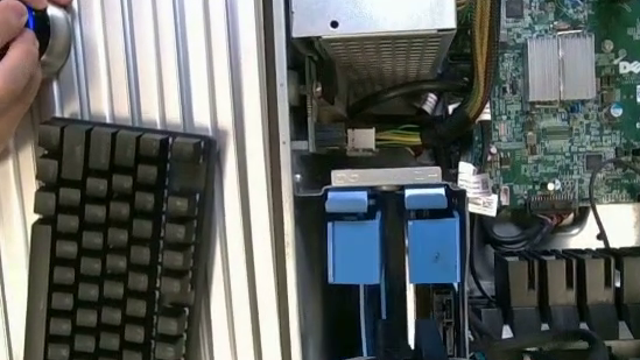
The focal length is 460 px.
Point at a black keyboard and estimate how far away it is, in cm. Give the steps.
Position in the image: (122, 203)
Opposite edges: (29, 292), (194, 304)
Size in the image = √((194 − 29)² + (304 − 292)²) = 165 px
Physical size ≈ 12.0 cm
Depth = focal length × physical size ÷ size in the image = 460 × 12.0 ÷ 165 = 33.5 cm
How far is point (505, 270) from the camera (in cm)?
25.6
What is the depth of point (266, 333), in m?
0.362
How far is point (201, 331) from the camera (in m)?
0.362
